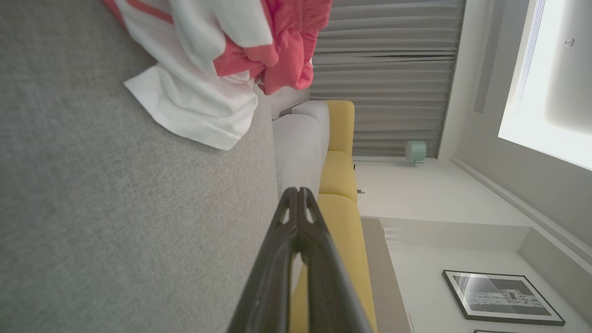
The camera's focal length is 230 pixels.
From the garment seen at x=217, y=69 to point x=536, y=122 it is 3.31 m.
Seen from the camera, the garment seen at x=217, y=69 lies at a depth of 0.12 m.
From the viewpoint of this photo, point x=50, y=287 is 0.08 m away.
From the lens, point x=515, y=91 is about 2.37 m away.
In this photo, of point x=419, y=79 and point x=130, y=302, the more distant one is point x=419, y=79.
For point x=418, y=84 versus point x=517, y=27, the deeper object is point x=418, y=84.
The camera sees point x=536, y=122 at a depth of 2.21 m.
